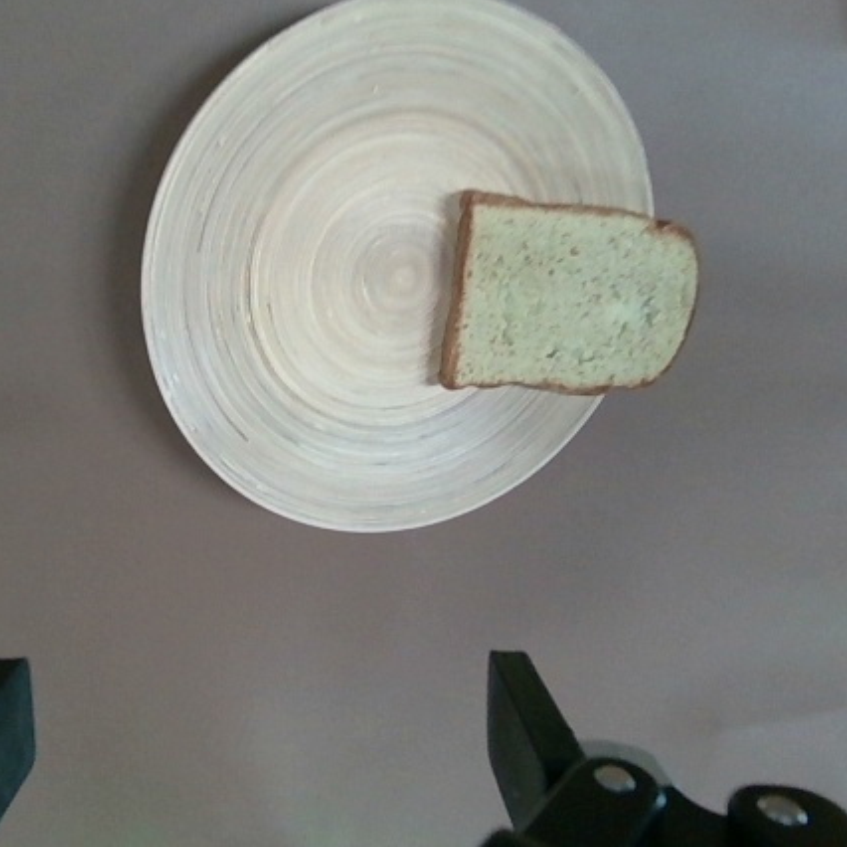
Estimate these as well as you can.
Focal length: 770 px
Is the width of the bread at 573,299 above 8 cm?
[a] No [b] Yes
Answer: b
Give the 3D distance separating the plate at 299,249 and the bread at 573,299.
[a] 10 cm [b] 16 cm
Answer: b
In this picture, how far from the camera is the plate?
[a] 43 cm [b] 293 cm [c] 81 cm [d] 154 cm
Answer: a
